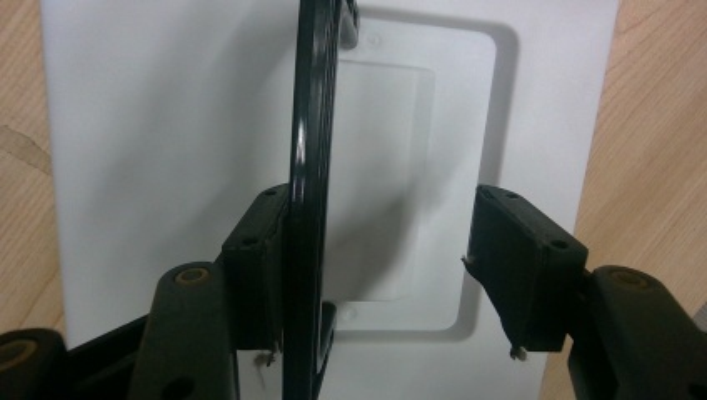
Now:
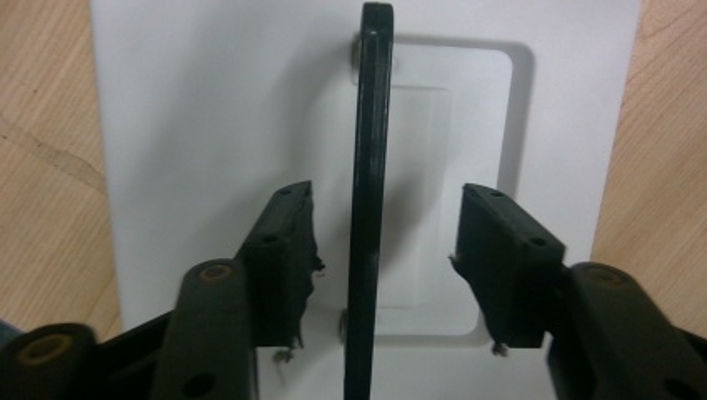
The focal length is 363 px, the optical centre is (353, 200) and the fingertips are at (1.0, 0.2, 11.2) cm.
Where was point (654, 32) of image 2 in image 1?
[628, 28]
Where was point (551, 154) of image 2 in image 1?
[533, 143]
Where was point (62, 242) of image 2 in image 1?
out of view
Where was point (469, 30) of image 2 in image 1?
[453, 9]
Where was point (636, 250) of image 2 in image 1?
[610, 244]
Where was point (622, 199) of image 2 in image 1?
[599, 192]
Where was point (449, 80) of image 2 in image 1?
[432, 61]
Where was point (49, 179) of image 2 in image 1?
out of view
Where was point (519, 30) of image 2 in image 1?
[503, 12]
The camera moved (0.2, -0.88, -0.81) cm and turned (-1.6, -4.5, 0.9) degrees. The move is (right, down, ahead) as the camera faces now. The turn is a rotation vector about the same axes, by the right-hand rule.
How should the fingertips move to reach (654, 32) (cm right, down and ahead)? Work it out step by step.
Same point in image 1: (628, 28)
Lens distortion: small
Corrected for the turn = (628, 28) rotated by (1.6, 4.5, -0.9) degrees = (677, -2)
Parallax in y = -2 − 32 = -34 px
Pixels from centre = -2 − 200 = -202 px
Depth = (focal length × move down − pixels from centre × move ahead) / parallax = (363 × (-0.88) − (-202) × (-0.81)) / (-34) = (-319.44 − 163.62) / (-34) = -483.06 / (-34) = 14.2 cm
Right of the camera = (x − centre x) × depth / focal length = (654 − 353) × 14.2 / 363 = 11.8 cm
Down from the camera = (y − centre y) × depth / focal length = (32 − 200) × 14.2 / 363 = -6.6 cm
Offset = (right, down, depth) − fingertips = (11.8, -6.6, 14.2) − (1.0, 0.2, 11.2) = (10.8, -6.8, 3.0) cm
Between the fingers? no
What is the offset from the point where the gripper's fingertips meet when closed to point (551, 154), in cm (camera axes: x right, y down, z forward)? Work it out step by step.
Same point in image 1: (533, 143)
Lens distortion: small
Corrected for the turn = (533, 143) rotated by (1.6, 4.5, -0.9) degrees = (570, 127)
Parallax in y = 127 − 154 = -27 px
Pixels from centre = 127 − 200 = -73 px
Depth = (focal length × move down − pixels from centre × move ahead) / parallax = (363 × (-0.88) − (-73) × (-0.81)) / (-27) = (-319.44 − 59.13) / (-27) = -378.57 / (-27) = 14.0 cm
Right of the camera = (x − centre x) × depth / focal length = (551 − 353) × 14.0 / 363 = 7.6 cm
Down from the camera = (y − centre y) × depth / focal length = (154 − 200) × 14.0 / 363 = -1.8 cm
Offset = (right, down, depth) − fingertips = (7.6, -1.8, 14.0) − (1.0, 0.2, 11.2) = (6.6, -2.0, 2.8) cm
Between the fingers? no
